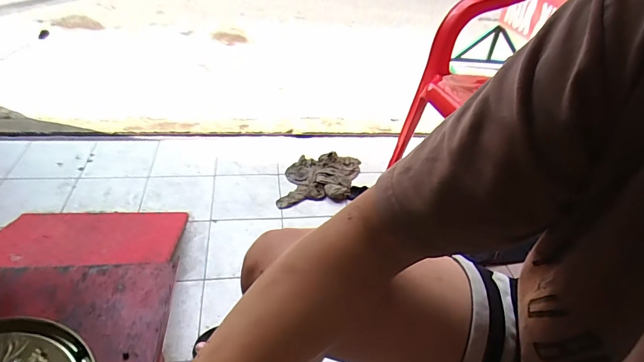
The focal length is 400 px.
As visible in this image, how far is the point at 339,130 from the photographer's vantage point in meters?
1.673

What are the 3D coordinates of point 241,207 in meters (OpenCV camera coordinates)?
(-0.238, 0.079, 1.168)

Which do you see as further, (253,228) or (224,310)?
(253,228)

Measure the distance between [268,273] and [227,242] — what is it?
2.524 feet

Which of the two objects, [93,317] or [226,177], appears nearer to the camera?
[93,317]

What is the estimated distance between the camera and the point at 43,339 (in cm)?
48.8

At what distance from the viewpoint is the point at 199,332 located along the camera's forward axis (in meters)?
0.861

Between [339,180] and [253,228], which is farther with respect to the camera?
[339,180]

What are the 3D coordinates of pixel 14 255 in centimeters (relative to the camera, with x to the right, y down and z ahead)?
(-66.8, 16.1, 86.2)

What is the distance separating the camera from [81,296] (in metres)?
0.548

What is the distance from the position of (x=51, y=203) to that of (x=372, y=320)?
113.9 centimetres

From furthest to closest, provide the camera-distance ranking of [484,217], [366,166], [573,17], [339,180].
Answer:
[366,166] > [339,180] > [484,217] > [573,17]

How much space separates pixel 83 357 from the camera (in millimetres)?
479

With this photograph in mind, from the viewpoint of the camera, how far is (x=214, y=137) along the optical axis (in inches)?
58.14

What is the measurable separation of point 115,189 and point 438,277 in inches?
42.05

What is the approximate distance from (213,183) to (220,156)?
148 mm

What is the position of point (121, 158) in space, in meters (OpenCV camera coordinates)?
(-0.650, -0.071, 1.286)

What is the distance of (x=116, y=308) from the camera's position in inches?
20.96

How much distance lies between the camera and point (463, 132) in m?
0.260

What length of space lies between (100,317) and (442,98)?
34.68 inches

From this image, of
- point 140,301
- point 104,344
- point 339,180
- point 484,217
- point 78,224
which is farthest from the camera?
point 339,180

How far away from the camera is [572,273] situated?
0.850 feet

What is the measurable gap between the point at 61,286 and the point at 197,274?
433 mm
